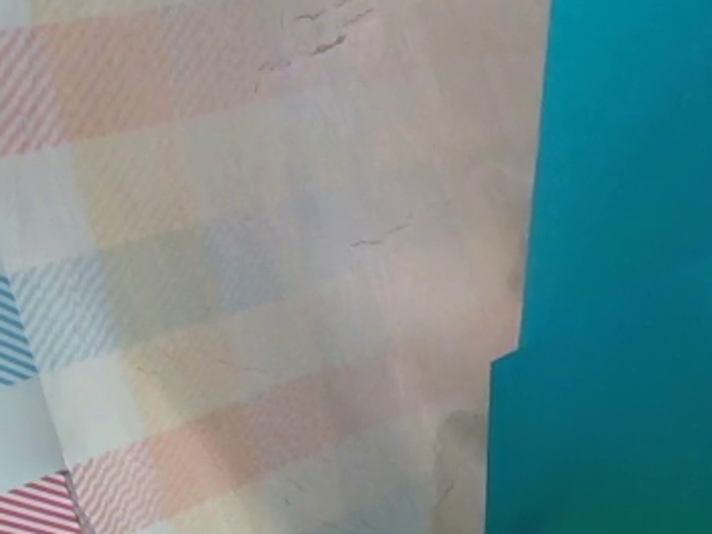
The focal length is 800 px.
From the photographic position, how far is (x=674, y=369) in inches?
2.69

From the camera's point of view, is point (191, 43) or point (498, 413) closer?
point (498, 413)

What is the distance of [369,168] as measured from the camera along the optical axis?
0.353 ft

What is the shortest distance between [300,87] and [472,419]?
2.12 inches

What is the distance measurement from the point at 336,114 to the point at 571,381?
51 millimetres

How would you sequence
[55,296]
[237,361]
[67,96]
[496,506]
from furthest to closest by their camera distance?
[55,296]
[67,96]
[237,361]
[496,506]

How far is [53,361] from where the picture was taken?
499mm

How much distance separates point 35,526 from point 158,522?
394 mm

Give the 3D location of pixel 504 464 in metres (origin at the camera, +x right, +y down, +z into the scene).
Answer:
(0.018, 0.024, 0.096)

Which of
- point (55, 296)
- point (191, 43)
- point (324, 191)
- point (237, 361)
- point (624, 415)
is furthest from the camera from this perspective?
point (55, 296)

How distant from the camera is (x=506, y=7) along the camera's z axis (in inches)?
3.00

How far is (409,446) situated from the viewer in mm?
121

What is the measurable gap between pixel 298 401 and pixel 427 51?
0.283ft

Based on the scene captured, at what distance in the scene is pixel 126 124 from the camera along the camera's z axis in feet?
0.674

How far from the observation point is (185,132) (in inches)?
6.64

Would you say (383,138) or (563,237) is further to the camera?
(383,138)

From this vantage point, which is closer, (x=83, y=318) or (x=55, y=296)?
(x=83, y=318)

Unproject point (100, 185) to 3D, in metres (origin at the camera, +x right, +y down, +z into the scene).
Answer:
(-0.077, -0.025, 0.250)

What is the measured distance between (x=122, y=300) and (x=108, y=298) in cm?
2.2

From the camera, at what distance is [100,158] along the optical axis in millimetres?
240

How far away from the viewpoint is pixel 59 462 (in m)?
0.675

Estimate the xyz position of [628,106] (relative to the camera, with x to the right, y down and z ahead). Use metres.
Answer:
(0.023, -0.014, 0.066)
